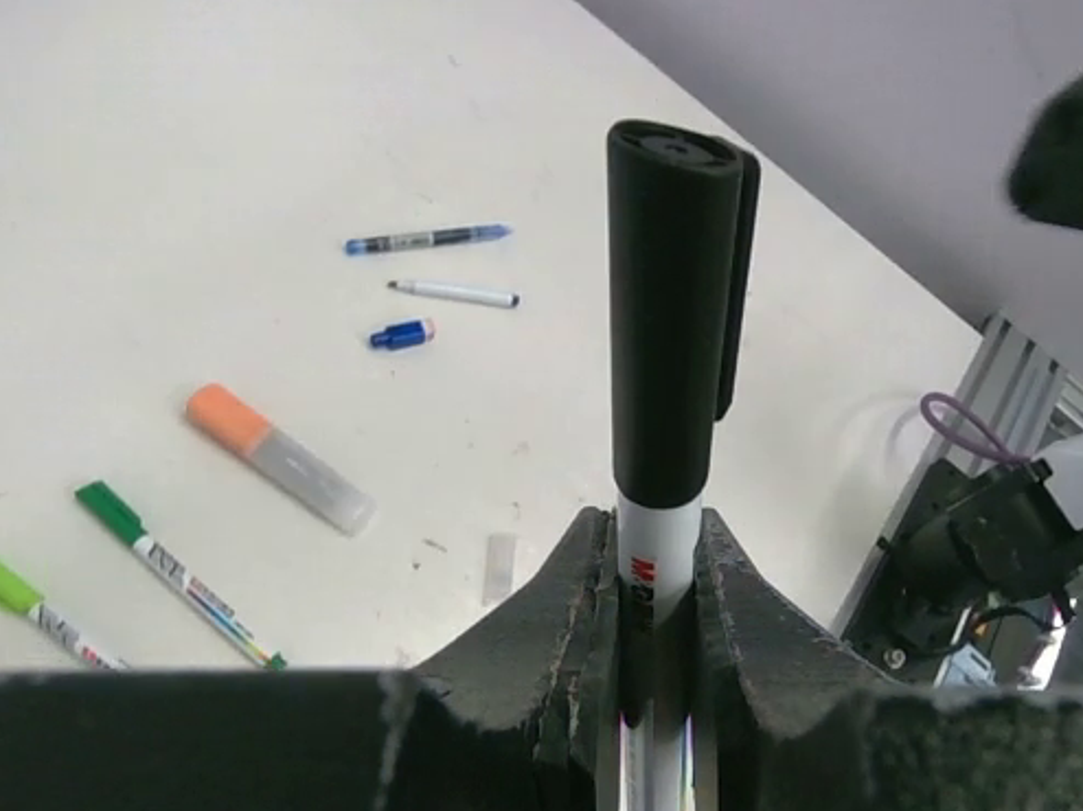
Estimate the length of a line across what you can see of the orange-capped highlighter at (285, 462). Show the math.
Actual span ≈ 11.8 cm
Endpoints: (195, 395), (365, 522)
Span in pixels = √((365 - 195)² + (522 - 395)²) = 212 px
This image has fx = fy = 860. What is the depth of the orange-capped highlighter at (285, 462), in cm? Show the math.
Depth = focal length × actual span / span in pixels = 860 × 11.8 / 212 = 47.9 cm
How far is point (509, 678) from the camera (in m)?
0.077
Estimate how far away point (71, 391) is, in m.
0.467
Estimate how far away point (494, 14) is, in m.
0.745
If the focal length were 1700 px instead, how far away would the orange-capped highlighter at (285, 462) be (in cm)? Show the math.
Depth = focal length × actual span / span in pixels = 1700 × 11.8 / 212 = 94.6 cm
